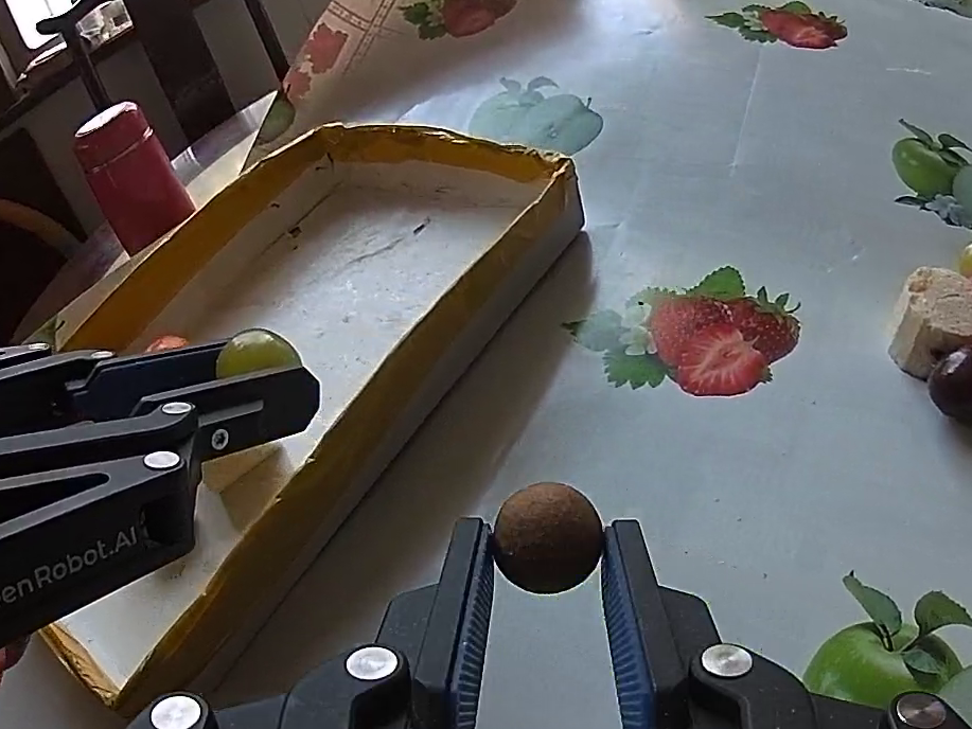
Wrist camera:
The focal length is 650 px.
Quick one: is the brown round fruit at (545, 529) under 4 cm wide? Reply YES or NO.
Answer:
YES
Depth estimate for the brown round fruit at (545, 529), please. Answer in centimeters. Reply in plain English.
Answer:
As far as I can tell, the brown round fruit at (545, 529) is 11.2 cm from the camera.
